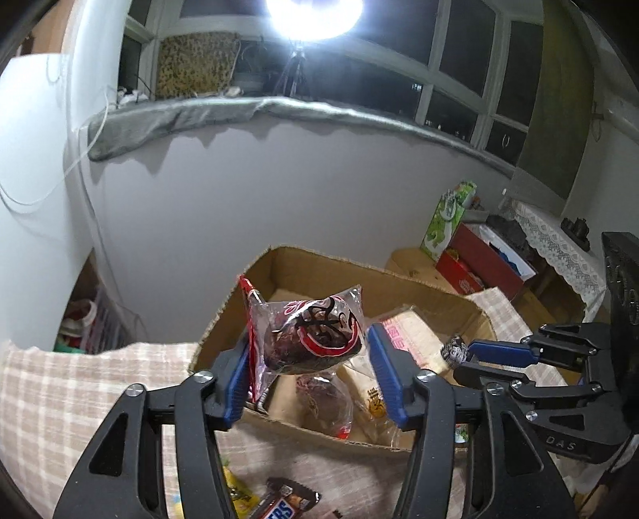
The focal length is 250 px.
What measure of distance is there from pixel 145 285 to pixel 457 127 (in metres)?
2.11

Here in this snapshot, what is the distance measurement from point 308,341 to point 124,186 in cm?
58.0

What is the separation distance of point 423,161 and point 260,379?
758mm

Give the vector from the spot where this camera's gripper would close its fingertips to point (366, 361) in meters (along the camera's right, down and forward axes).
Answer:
(0.042, 0.043, 0.056)

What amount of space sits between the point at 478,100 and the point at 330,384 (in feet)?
7.16

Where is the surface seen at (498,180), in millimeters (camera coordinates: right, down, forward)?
(817, -379, 823)

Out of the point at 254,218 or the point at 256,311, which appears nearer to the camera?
the point at 256,311

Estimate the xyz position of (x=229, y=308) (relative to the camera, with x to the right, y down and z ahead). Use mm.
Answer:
(-70, 35, 193)

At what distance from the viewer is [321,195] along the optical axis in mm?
621

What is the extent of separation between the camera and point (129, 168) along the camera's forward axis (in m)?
0.40

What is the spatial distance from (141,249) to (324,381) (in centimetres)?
60.1

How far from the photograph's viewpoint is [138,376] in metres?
0.17

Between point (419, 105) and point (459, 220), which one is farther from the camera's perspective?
point (419, 105)

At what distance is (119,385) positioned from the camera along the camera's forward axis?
0.511 ft

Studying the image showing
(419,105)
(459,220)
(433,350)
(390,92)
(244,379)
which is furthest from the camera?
(419,105)

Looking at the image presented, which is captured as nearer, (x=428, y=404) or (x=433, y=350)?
(x=428, y=404)

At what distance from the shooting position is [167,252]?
1.846 feet

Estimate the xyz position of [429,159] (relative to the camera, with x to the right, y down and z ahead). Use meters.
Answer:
(0.353, -0.331, 0.653)

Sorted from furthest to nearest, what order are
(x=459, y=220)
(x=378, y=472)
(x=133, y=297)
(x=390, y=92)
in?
1. (x=390, y=92)
2. (x=459, y=220)
3. (x=133, y=297)
4. (x=378, y=472)

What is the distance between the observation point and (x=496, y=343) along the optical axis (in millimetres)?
140

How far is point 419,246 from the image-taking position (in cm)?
90.7

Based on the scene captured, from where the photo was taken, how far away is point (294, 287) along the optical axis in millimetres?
282

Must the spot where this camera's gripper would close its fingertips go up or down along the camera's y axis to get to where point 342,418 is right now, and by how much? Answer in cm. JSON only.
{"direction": "down", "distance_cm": 7.4}

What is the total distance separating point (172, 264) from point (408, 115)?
154.2 cm

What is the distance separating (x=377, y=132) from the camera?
0.55m

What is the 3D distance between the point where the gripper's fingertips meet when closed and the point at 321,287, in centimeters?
14.4

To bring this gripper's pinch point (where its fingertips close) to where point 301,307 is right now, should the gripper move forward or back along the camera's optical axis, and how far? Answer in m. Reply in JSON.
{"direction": "back", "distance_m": 0.026}
